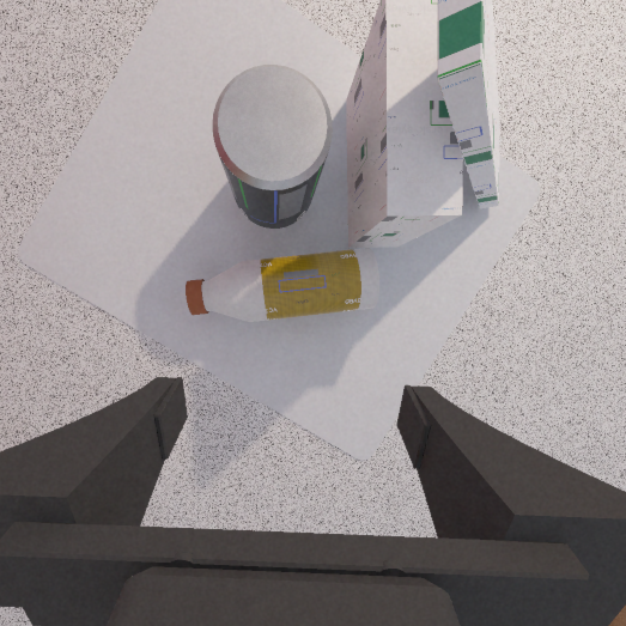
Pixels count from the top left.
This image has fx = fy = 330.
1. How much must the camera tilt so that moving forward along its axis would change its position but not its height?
83 deg
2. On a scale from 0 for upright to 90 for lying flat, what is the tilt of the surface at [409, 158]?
90 deg
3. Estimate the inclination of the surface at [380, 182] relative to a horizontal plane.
90 deg
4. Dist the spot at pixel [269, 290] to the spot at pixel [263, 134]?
10.7 centimetres
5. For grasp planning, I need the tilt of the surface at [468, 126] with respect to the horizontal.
90 deg
